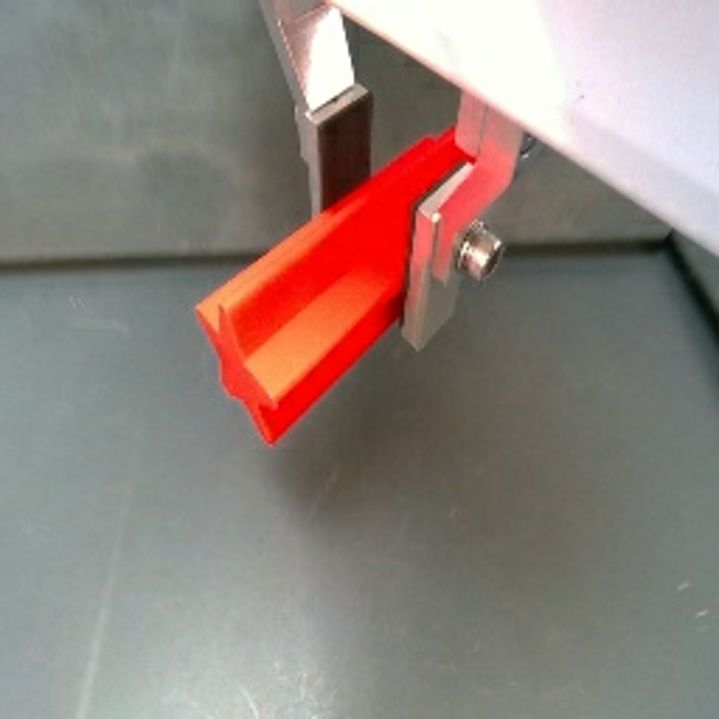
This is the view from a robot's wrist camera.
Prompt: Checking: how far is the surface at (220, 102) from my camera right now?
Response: 20 cm or so.

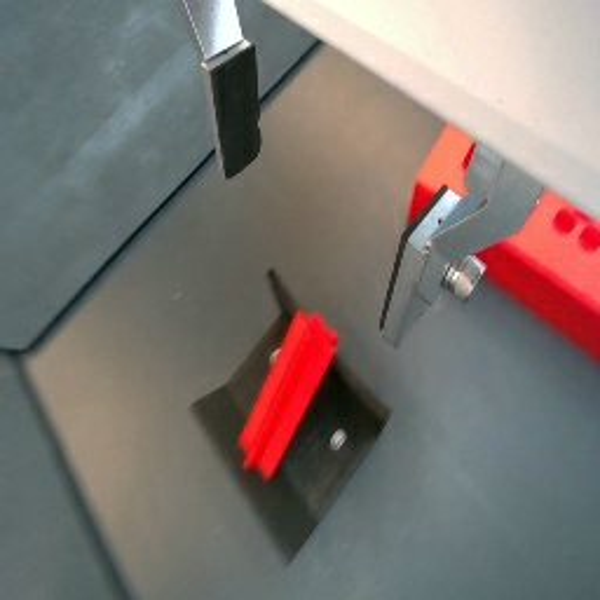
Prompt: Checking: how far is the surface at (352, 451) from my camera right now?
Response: 30 cm or so.

